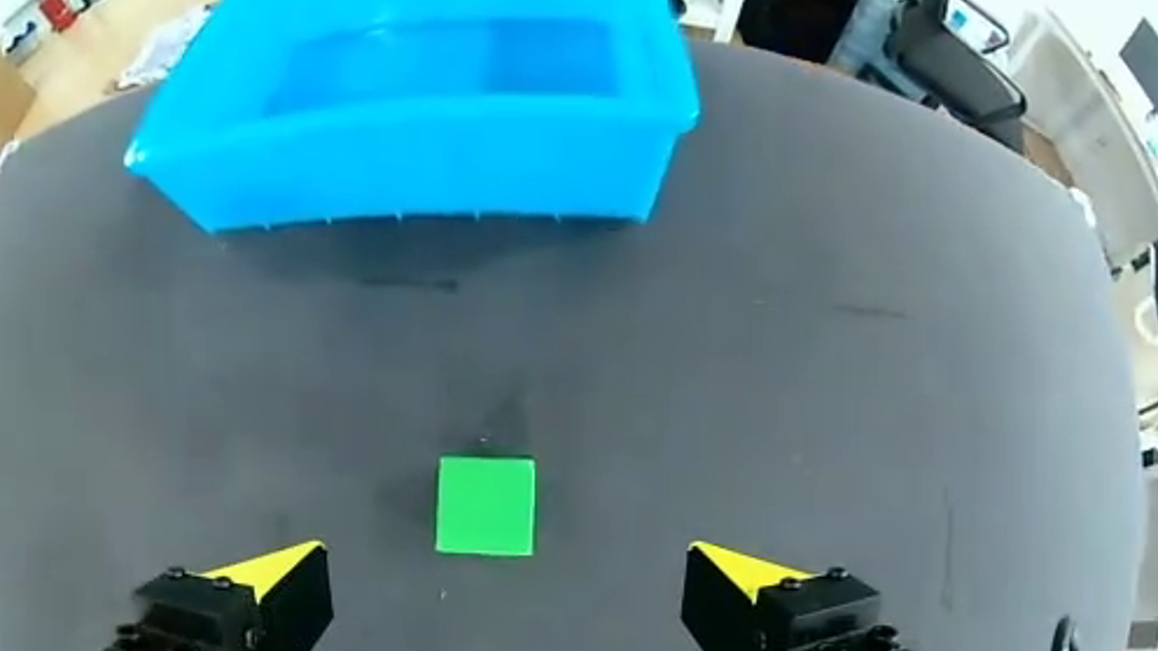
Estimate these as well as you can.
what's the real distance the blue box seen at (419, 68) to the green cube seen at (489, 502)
Approx. 8.9 inches

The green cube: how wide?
Approx. 1.2 inches

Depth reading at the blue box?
Approx. 8.8 inches

